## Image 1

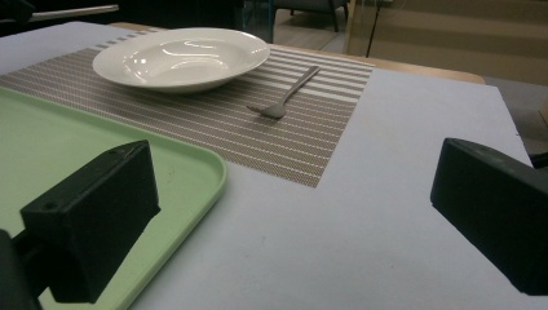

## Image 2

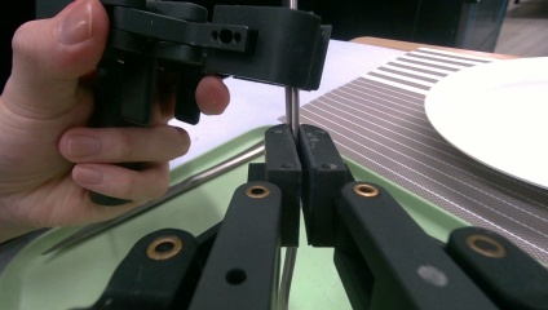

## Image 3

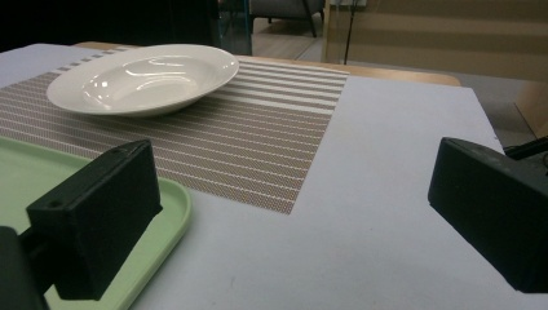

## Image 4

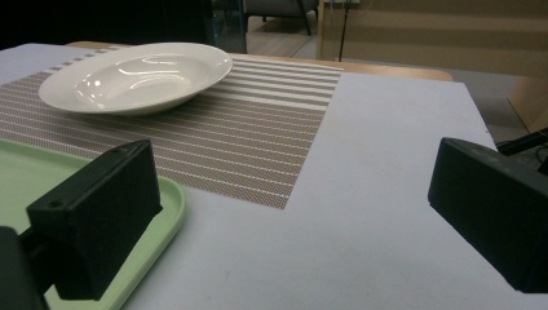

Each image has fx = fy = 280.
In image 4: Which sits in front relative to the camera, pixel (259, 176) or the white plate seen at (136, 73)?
Of the two, pixel (259, 176) and the white plate seen at (136, 73), the one nearest the camera is pixel (259, 176).

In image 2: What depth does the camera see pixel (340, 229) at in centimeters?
The depth at pixel (340, 229) is 7.6 centimeters.

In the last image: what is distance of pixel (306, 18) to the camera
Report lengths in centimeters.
The distance between the lens and pixel (306, 18) is 316.4 centimeters.

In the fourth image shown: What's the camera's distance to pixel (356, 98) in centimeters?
Relative to the camera, pixel (356, 98) sits at a depth of 33.7 centimeters.

